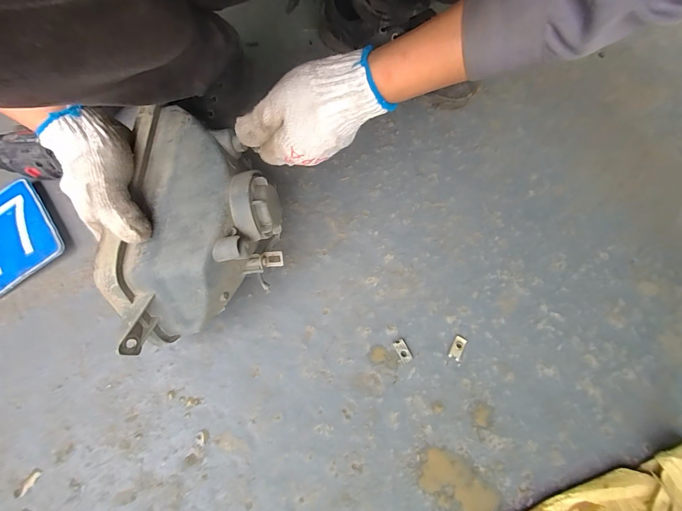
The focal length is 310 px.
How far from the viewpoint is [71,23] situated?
0.432ft

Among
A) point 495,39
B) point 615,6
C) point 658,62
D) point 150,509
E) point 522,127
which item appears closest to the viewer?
point 615,6

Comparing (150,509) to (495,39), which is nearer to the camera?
(495,39)

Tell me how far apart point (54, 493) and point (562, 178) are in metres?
0.65

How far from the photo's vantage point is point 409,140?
428 mm

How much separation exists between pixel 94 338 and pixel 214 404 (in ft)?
0.53

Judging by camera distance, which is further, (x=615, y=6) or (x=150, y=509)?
(x=150, y=509)

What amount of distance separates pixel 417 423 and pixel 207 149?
32.9 cm

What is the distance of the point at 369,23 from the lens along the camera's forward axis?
0.39m

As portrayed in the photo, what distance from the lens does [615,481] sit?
275 mm

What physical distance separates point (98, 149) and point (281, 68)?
0.34 metres

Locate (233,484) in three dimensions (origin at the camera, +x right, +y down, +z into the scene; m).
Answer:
(-0.099, 0.212, 0.287)

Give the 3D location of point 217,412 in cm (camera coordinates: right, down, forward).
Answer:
(-12.4, 15.8, 31.0)

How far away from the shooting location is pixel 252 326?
341mm

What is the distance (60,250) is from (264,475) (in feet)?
1.14

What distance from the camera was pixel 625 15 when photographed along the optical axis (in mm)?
165

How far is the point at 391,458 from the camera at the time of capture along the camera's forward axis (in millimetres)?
293

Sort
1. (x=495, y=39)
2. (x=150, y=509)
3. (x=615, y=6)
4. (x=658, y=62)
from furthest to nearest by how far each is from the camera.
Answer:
(x=658, y=62), (x=150, y=509), (x=495, y=39), (x=615, y=6)

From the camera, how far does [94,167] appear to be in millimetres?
247

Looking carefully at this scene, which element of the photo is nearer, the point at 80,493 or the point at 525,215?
the point at 80,493

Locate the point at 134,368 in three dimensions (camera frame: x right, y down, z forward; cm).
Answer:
(-21.8, 11.9, 32.7)

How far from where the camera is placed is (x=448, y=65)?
213 millimetres

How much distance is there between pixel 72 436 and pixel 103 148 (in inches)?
10.97
